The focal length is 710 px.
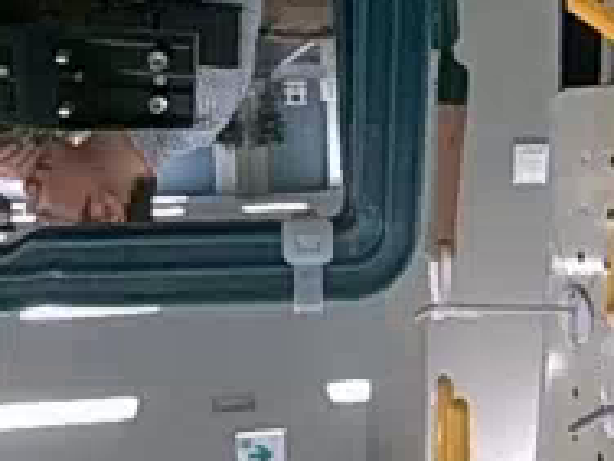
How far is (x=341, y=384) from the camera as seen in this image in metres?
3.833

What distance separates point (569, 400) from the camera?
1.456 ft

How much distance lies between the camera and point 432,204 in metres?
0.404

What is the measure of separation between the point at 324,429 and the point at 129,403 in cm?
105.1

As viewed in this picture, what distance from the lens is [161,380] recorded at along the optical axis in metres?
3.875

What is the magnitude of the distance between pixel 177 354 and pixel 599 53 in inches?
149.80

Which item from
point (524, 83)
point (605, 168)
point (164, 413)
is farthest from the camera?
point (164, 413)

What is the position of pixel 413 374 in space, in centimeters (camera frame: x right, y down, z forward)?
(38.2, 52.2, 255.2)

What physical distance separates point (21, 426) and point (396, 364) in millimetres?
2066

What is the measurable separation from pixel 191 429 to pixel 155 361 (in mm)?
577

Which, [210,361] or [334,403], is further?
[210,361]

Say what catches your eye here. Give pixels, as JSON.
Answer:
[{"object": "crate", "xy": [380, 86]}]

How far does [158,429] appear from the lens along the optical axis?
3.579m

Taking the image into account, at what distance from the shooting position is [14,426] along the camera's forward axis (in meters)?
3.591

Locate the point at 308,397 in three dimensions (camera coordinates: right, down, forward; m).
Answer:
(0.006, 0.893, 3.755)

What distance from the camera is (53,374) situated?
3.923 meters

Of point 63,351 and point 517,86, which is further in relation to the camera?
point 63,351

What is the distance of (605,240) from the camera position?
1.298 feet
